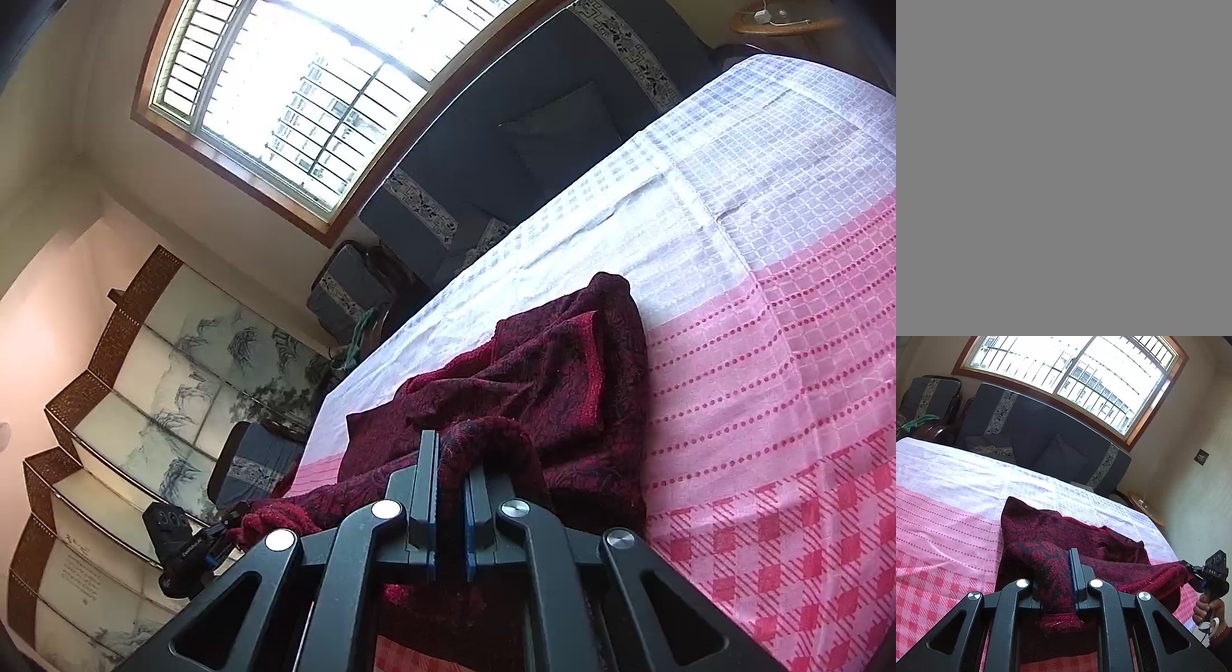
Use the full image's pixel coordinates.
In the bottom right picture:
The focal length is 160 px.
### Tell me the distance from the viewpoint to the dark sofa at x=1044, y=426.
About 117.9cm.

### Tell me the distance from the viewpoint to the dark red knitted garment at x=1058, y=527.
About 35.5cm.

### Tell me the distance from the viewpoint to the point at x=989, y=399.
About 95.0cm.

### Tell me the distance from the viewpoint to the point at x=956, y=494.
About 29.5cm.

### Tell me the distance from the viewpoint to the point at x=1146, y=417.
About 146.2cm.

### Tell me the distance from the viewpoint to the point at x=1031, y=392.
About 112.8cm.

